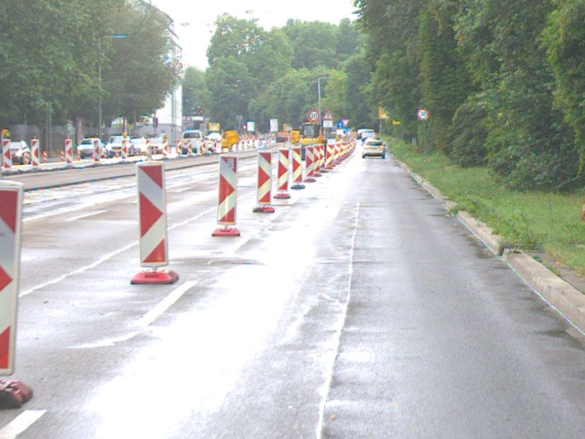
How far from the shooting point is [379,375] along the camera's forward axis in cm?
1578

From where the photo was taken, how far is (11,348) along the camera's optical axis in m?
13.9

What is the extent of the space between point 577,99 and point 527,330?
33.4 m

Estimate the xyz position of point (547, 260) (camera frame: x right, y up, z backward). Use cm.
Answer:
(279, -44, -2685)

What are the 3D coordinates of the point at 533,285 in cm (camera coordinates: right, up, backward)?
(244, -66, -2478)

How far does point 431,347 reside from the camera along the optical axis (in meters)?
17.6

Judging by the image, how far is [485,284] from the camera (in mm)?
24841

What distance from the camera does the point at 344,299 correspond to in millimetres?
22352

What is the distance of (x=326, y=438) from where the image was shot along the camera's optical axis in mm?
12394

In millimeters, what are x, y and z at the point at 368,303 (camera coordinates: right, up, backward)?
(684, -748, -22022)

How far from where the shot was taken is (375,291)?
77.4 ft

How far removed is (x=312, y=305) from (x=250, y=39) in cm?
506

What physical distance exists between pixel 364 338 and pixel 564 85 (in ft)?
114

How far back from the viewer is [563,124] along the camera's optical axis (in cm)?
5393

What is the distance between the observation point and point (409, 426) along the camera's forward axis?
509 inches
